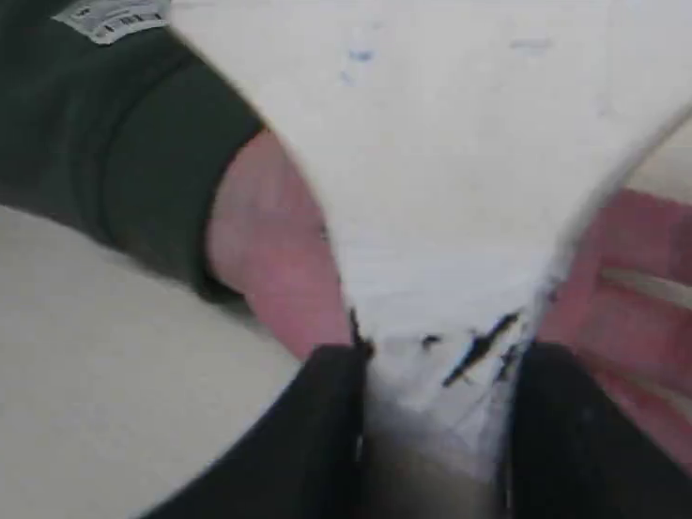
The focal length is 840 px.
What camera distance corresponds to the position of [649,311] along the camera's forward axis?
0.712 ft

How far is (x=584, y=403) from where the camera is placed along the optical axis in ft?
0.313

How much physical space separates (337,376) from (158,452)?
22.5 centimetres

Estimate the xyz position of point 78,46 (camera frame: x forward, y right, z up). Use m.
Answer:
(0.305, -0.094, 0.075)

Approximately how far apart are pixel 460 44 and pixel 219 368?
226mm

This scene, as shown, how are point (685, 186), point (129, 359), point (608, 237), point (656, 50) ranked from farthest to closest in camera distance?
1. point (129, 359)
2. point (685, 186)
3. point (608, 237)
4. point (656, 50)

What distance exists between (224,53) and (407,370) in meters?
0.053

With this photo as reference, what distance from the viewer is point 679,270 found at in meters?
0.215

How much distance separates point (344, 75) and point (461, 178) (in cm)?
2.3

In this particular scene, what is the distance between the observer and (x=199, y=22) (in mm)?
125

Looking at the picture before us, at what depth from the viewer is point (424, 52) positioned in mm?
116

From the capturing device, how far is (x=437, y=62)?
116mm

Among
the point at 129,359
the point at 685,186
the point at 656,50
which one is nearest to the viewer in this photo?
the point at 656,50

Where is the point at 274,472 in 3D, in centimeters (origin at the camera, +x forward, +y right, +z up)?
(8.3, -0.7, -2.0)

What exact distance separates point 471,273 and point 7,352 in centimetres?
30.2

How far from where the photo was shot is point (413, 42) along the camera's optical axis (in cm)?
11.7

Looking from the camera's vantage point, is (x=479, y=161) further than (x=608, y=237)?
No

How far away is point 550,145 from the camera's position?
0.363 feet

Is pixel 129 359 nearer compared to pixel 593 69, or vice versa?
pixel 593 69

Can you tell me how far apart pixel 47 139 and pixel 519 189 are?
23.9 centimetres

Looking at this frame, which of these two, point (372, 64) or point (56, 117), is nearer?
point (372, 64)

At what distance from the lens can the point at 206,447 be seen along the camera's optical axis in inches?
12.05

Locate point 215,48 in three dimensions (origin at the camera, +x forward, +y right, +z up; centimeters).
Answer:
(12.4, -1.9, 3.1)
